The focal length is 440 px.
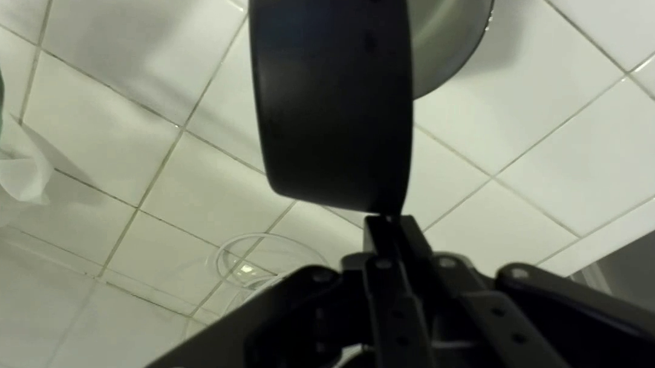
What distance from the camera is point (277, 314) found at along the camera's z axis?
103 mm

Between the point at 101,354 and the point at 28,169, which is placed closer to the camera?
the point at 28,169

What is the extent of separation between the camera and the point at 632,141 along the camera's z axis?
1.142 feet

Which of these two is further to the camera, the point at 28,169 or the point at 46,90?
the point at 28,169

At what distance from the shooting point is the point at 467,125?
1.148ft

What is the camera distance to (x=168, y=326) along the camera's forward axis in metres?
0.532

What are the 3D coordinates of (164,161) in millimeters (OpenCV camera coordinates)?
(-146, -21, 394)

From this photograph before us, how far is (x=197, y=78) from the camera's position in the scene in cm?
33.5

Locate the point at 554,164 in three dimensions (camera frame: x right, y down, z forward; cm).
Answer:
(18.5, -1.6, 36.8)

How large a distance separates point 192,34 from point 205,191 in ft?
0.508

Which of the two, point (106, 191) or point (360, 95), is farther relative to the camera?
point (106, 191)

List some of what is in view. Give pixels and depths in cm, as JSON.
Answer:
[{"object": "mug", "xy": [452, 24], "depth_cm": 20.1}, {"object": "black cup", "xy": [331, 90], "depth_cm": 12.0}]

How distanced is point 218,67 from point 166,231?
207 millimetres

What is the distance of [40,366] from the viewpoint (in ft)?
1.318

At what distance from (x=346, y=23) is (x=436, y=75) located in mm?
107

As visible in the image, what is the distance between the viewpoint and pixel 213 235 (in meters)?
0.458

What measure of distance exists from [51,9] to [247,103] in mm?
149

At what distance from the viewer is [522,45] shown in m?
0.305
